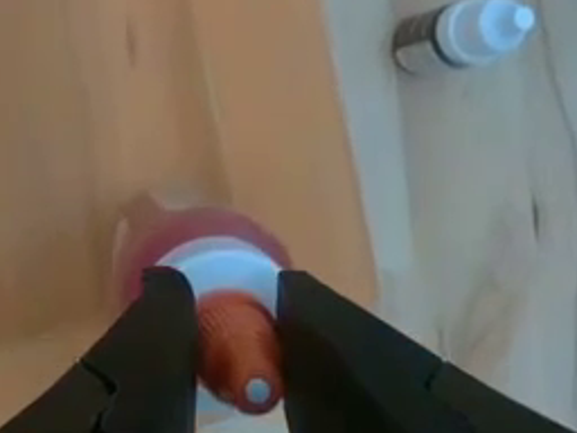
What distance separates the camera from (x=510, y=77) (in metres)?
0.248

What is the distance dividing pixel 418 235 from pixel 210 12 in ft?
0.312

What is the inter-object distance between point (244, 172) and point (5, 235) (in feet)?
0.234

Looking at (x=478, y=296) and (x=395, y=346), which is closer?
(x=395, y=346)

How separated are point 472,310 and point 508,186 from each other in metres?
0.042

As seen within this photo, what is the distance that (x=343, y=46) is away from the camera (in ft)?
0.742

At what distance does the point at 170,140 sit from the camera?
20.8cm

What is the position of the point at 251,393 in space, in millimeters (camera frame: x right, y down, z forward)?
(-5, 22, 93)

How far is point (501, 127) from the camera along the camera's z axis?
9.76 inches

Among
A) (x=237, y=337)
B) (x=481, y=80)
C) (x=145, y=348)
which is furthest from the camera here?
(x=481, y=80)

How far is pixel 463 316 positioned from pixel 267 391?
16.5 cm

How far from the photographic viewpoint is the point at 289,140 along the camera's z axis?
22.2 cm

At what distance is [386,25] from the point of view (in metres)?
0.231

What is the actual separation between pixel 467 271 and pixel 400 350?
0.562 feet

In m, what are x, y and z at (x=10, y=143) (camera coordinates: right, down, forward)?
(-0.077, -0.020, 0.192)

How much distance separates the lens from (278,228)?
0.730 ft

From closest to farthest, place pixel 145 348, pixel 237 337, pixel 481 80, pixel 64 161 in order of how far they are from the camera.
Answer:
pixel 145 348
pixel 237 337
pixel 64 161
pixel 481 80

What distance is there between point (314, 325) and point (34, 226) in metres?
0.130

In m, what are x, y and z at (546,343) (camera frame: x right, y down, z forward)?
(0.083, 0.041, 0.261)

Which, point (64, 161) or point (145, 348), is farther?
point (64, 161)

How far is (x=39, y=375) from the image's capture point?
20.0 cm

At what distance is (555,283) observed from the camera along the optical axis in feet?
0.854
